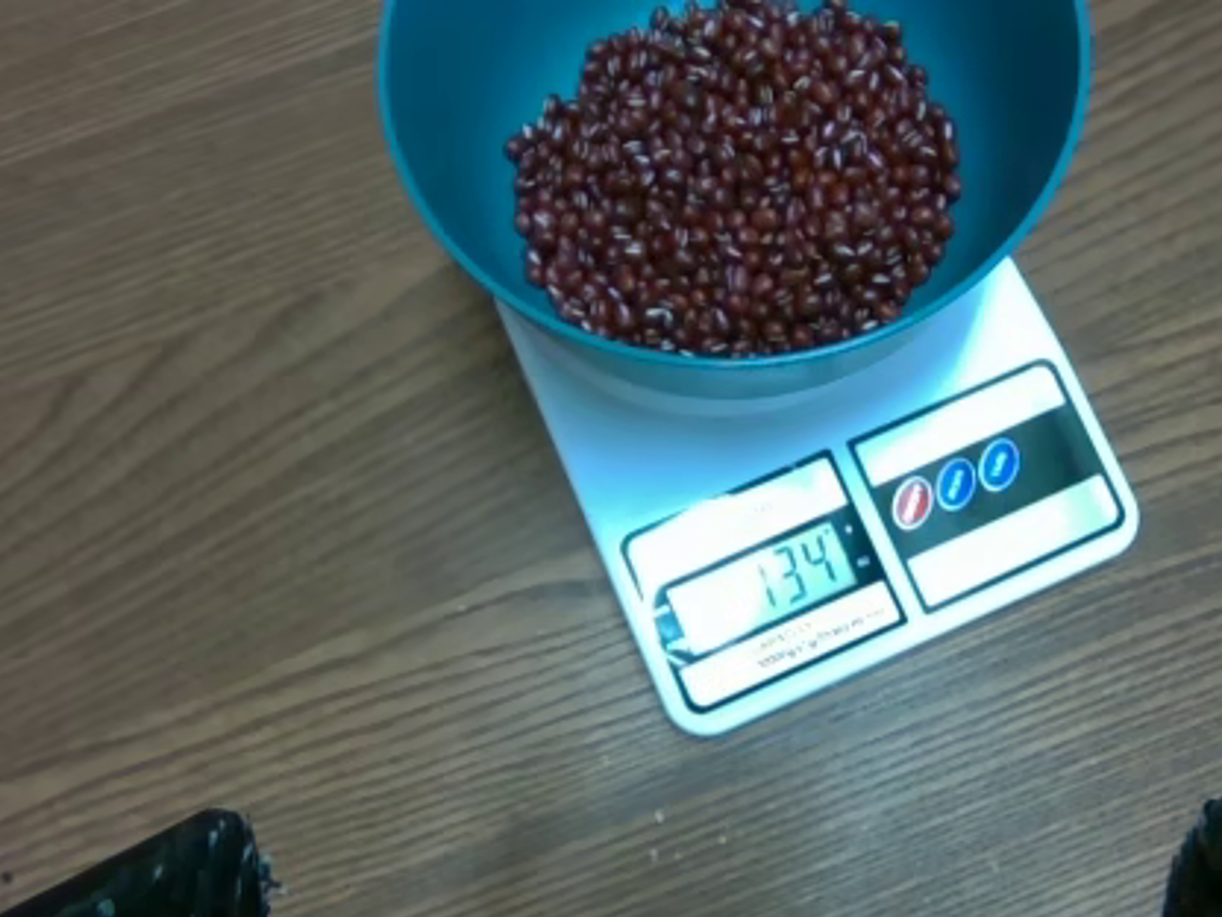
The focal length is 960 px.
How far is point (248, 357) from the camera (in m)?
0.317
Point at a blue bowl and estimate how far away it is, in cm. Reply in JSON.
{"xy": [480, 57], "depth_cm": 25.9}
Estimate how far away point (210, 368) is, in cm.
31.7
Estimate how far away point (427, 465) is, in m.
0.307
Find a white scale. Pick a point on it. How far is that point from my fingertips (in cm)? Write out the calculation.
Where the fingertips would meet: pixel (721, 870), depth ≈ 9.5 cm
White scale: pixel (826, 518), depth ≈ 28.1 cm
Ahead = object depth − fingertip depth = 28.1 − 9.5 = 18.6 cm
Right of the fingertips ≈ 2.9 cm
Down from the fingertips ≈ -3.8 cm
Straight-line distance = √(ahead² + right² + down²) = √(18.6² + 2.9² + (-3.8)²) = 19.2 cm
